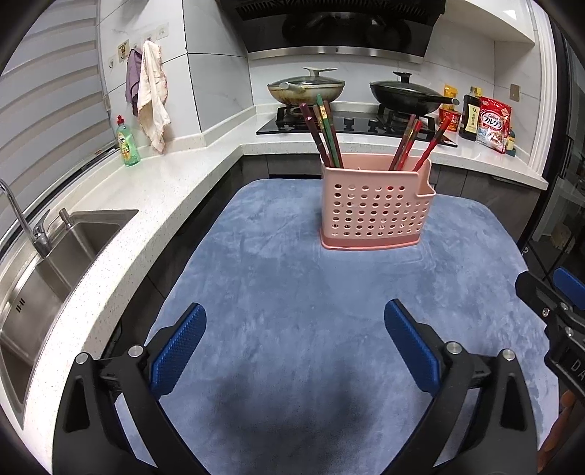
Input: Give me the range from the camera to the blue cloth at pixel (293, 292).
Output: 314 millimetres
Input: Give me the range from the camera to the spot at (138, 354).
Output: 60 millimetres
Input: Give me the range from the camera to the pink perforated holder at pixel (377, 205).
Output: 314 millimetres
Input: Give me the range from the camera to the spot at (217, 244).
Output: 403 millimetres
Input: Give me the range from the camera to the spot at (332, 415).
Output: 184 millimetres
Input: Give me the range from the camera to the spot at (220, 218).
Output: 467 millimetres
